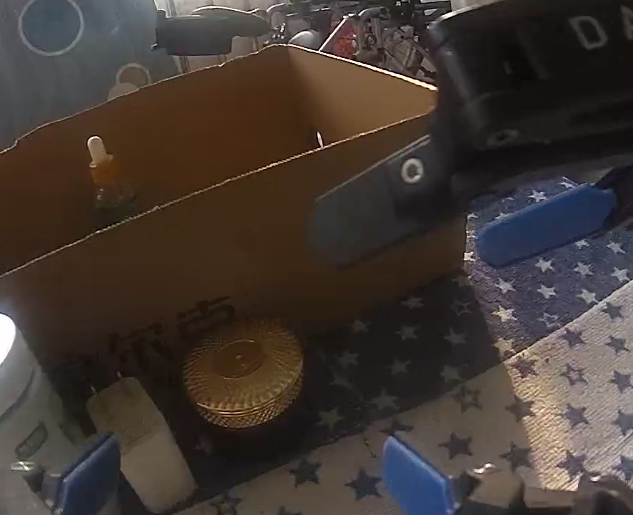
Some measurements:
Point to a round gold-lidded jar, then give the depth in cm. 244,382, 23.1 cm
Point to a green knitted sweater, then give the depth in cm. not in frame
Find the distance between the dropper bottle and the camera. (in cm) 36.2
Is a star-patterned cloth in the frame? yes
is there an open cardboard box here yes
